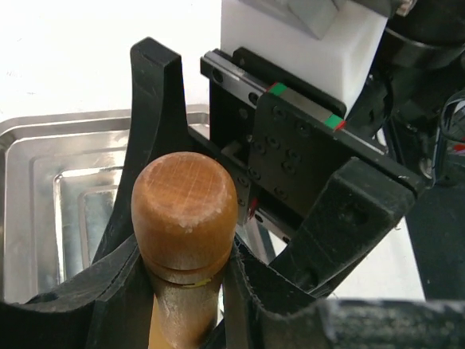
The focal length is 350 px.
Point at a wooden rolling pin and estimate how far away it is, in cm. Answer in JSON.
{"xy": [183, 198], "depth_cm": 8.7}
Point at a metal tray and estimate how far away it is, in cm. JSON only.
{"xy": [52, 155], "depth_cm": 35.1}
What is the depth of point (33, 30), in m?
0.42
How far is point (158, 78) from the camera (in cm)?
13.9
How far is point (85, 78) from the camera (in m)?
0.40
